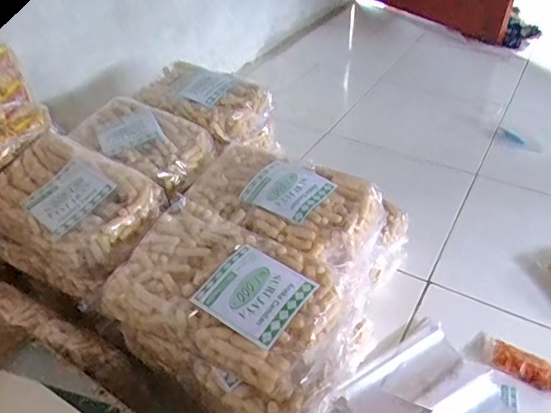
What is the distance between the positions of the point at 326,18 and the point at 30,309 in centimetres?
190.1

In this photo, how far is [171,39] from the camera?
4.354 ft

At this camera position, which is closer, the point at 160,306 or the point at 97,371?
the point at 160,306

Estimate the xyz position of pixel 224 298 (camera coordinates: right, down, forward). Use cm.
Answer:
(-5.3, 9.5, 49.0)

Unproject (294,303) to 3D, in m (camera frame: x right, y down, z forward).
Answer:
(0.019, 0.100, 0.489)

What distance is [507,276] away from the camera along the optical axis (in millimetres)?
872

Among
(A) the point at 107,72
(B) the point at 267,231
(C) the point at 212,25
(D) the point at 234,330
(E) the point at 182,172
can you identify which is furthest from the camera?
(C) the point at 212,25

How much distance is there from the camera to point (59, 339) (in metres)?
0.601

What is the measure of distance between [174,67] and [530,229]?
94.6cm

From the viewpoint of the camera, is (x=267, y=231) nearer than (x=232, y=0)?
Yes

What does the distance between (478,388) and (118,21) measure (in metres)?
1.063

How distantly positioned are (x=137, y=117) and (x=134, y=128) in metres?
0.032

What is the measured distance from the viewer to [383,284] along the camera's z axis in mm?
906

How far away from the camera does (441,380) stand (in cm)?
72.5

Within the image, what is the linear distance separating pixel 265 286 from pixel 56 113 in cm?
76.7

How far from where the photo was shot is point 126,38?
45.67 inches

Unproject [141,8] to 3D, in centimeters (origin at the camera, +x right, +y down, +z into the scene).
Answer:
(-33.2, -49.0, 117.9)

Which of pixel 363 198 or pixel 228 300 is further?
pixel 363 198

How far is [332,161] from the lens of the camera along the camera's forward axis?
148.8cm

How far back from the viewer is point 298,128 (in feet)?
4.739

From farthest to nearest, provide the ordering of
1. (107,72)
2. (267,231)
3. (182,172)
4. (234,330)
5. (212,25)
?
(212,25)
(107,72)
(182,172)
(267,231)
(234,330)

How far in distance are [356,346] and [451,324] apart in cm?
25.0

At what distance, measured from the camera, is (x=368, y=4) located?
2.238 metres
